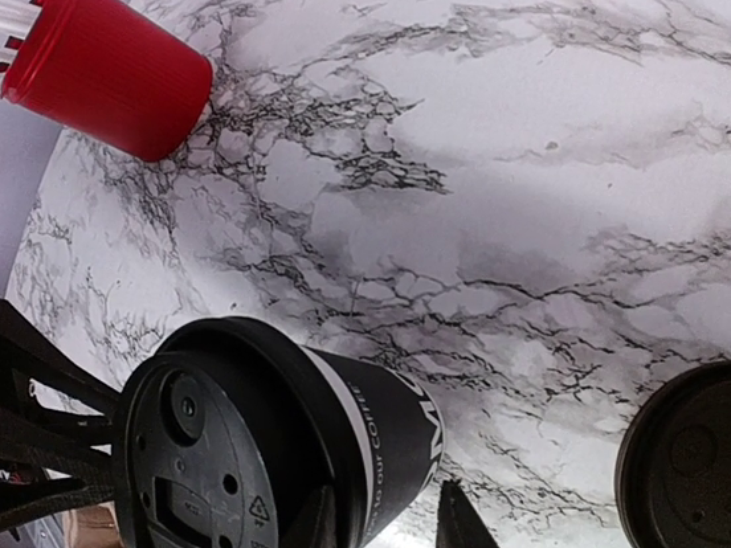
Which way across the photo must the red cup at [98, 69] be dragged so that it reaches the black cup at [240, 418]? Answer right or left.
right
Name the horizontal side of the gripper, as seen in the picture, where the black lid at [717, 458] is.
right
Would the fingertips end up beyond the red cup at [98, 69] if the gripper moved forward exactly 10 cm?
no
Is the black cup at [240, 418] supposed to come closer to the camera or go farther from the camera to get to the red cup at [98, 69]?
farther
